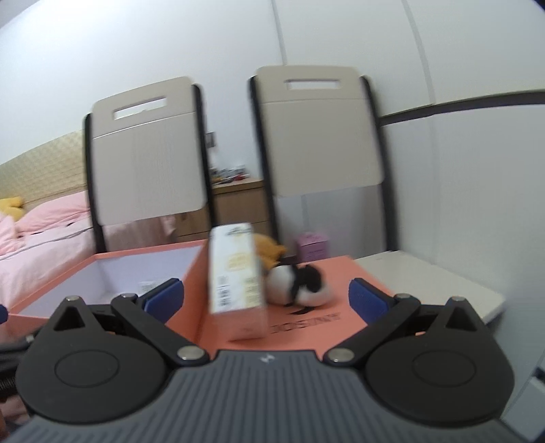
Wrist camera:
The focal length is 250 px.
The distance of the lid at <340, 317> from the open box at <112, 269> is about 20.3 inches.
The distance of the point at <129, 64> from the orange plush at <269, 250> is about 57.9 inches.
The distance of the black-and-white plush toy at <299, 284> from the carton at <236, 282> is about 4.7 inches.
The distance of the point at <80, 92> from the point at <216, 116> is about 36.7 inches.
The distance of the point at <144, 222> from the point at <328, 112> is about 31.1 inches.
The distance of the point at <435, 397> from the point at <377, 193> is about 30.2 inches.
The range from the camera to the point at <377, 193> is 28.6 inches.
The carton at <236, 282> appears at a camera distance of 11.0 inches.
